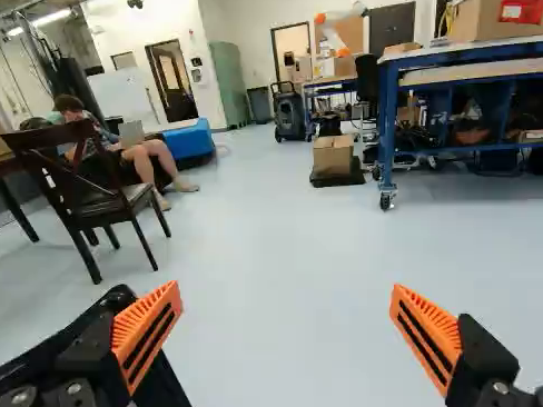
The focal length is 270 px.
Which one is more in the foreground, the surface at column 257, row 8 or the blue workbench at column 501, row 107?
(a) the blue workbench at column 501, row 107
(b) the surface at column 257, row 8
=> a
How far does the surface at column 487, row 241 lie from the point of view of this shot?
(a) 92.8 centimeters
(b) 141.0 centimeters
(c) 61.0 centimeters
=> b
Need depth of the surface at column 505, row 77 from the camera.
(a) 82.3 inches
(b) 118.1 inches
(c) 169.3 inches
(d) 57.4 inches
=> d
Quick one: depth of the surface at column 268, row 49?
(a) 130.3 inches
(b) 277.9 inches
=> b
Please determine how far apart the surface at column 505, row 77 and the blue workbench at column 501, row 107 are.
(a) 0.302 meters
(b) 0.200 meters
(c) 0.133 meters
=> a
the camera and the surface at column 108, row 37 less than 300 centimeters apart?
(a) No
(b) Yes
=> a
